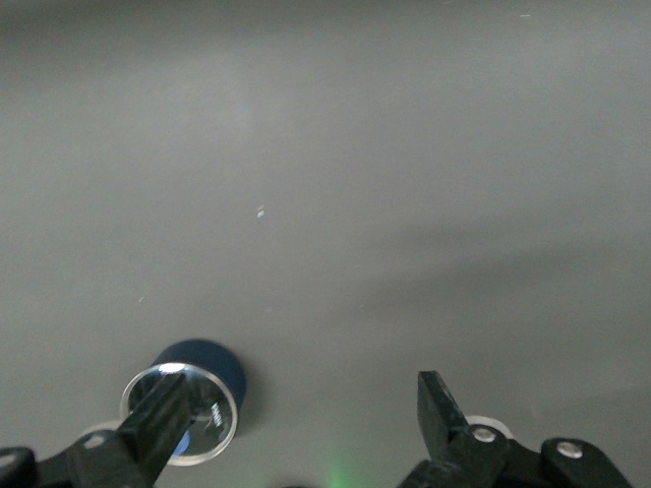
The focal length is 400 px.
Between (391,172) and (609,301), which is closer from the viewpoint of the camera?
(391,172)

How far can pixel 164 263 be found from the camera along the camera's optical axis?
0.611 meters

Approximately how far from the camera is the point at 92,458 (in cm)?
9.8

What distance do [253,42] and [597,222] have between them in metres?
0.561

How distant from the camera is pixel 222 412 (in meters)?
0.570

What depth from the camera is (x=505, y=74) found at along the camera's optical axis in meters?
0.536

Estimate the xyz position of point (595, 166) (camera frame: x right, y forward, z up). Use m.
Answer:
(0.385, 0.564, 0.119)

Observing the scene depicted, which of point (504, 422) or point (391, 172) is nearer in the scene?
point (391, 172)

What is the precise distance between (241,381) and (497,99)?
57.1 cm

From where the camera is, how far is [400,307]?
624 millimetres

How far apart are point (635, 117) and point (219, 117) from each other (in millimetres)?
584

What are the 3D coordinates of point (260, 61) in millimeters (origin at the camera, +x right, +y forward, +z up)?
(-93, 537, 256)

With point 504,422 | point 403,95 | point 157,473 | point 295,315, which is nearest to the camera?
point 157,473

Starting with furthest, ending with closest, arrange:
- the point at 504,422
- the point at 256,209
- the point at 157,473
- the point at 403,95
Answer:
the point at 504,422, the point at 256,209, the point at 403,95, the point at 157,473

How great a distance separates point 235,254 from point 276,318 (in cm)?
12.1

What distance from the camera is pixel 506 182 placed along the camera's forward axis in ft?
1.878

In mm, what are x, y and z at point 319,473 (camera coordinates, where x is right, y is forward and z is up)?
(-16, 703, -404)

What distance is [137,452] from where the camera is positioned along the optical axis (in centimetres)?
11.4

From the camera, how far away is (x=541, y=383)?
2.144 ft

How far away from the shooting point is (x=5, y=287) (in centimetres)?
62.3

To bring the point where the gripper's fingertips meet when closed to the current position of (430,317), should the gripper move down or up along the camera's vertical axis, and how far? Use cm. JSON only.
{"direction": "down", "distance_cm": 4.8}

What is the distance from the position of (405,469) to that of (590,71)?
69.3 cm

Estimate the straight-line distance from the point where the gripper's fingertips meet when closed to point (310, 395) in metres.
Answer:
0.535

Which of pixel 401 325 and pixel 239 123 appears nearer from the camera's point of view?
pixel 239 123

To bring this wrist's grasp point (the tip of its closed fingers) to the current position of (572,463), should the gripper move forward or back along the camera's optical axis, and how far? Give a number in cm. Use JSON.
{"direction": "back", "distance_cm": 7.3}

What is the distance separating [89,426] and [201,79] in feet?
2.020

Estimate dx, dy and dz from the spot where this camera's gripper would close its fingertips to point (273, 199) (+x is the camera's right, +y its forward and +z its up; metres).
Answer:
(-0.072, 0.419, 0.134)
